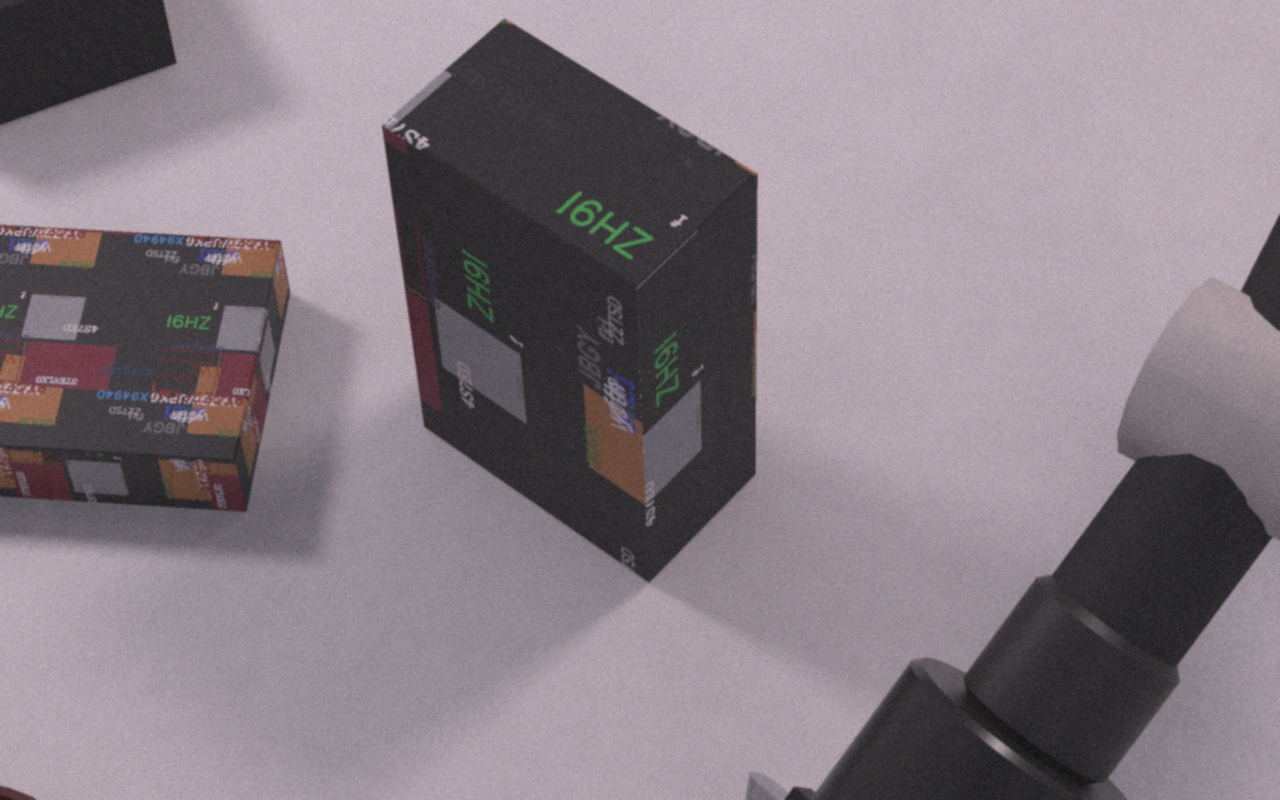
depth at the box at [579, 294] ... 38.6 in.
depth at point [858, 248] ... 46.2 in.
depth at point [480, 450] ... 43.7 in.
